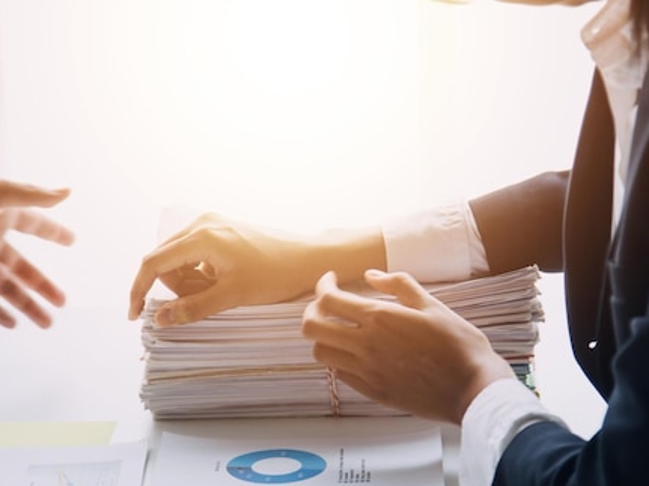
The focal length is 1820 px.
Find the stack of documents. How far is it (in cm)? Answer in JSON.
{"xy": [288, 366], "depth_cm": 137.3}
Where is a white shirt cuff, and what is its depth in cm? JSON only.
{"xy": [494, 432], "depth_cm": 122.2}
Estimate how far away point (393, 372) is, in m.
1.303
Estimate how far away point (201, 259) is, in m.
1.421
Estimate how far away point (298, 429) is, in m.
1.366
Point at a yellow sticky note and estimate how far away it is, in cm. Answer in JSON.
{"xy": [44, 434], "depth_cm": 137.0}
